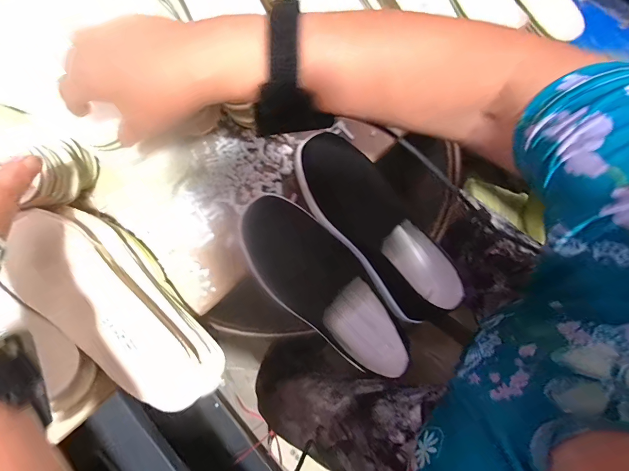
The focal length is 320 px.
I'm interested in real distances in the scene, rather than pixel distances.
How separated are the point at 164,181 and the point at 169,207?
35mm

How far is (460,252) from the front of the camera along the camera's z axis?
0.526 metres

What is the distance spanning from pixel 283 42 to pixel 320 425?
1.584 feet

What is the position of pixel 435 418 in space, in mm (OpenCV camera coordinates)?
(119, 179, 312)

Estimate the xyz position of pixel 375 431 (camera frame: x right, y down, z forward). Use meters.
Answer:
(0.085, 0.273, 0.443)

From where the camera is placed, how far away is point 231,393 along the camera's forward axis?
3.118ft

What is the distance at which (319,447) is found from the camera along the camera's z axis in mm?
467

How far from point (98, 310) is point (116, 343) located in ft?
0.121

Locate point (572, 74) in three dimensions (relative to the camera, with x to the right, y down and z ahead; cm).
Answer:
(14.2, -8.9, 17.6)

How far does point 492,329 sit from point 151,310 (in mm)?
343

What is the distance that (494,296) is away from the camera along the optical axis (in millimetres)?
487

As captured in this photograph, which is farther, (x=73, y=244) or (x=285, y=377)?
(x=285, y=377)

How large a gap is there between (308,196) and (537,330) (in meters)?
0.258

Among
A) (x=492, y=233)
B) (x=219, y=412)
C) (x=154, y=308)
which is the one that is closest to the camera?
(x=154, y=308)

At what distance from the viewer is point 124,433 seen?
54.3 cm

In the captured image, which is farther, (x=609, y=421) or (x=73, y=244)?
(x=73, y=244)

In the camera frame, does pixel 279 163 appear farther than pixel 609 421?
Yes

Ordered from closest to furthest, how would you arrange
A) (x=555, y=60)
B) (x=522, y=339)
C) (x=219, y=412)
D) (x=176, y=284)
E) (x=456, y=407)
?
(x=555, y=60) → (x=522, y=339) → (x=456, y=407) → (x=176, y=284) → (x=219, y=412)

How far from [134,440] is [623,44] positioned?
3.497ft

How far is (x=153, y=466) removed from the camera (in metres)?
0.540

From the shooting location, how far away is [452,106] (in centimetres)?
21.6

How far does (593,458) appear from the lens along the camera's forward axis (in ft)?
0.651

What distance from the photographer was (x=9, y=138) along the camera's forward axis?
37.2 cm
